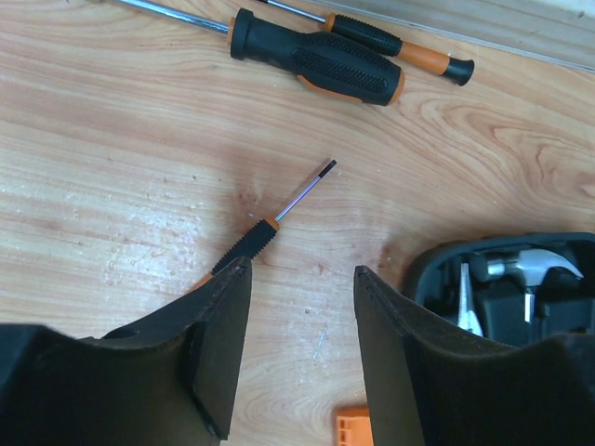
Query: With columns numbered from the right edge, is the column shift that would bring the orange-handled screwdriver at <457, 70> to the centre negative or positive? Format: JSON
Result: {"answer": "positive"}
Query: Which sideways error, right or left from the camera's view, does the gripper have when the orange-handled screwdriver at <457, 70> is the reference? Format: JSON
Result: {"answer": "left"}
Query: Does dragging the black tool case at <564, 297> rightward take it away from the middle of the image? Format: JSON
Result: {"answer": "yes"}
